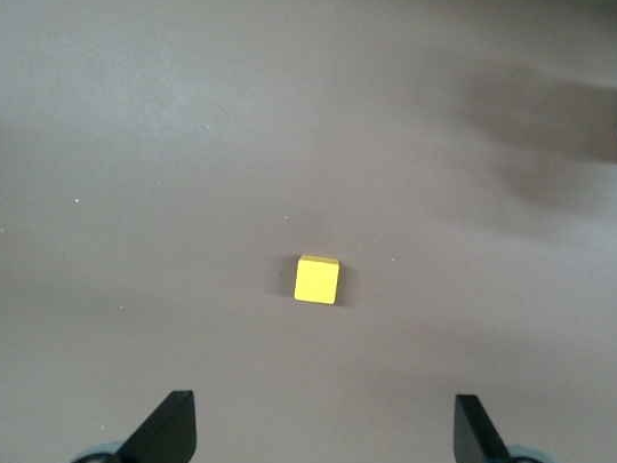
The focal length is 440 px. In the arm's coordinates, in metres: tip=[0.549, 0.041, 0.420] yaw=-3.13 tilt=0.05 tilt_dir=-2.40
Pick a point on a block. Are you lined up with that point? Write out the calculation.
Block: at (318, 278)
Spot straight below the gripper: (334, 268)
Gap right in the picture ~ -0.020 m
Gap up in the picture ~ -0.012 m
Picture right, in the arm's axes = (cos(yaw), sin(yaw)) = (cos(-3.13), sin(-3.13)) = (-1.000, -0.012)
Picture up, in the arm's axes = (-sin(yaw), cos(yaw)) = (0.012, -1.000)
Move = gap right * picture right + gap up * picture up = -0.020 * (-1.000, -0.012) + (-0.012) * (0.012, -1.000) = (0.020, 0.012) m
Target = tip + move = (0.549, 0.041) + (0.020, 0.012) = (0.569, 0.053) m
Length of the move = sqrt(0.020**2 + 0.012**2) = 0.023 m
Lined up (within 0.02 m)? 0.023 >= 0.02, so no
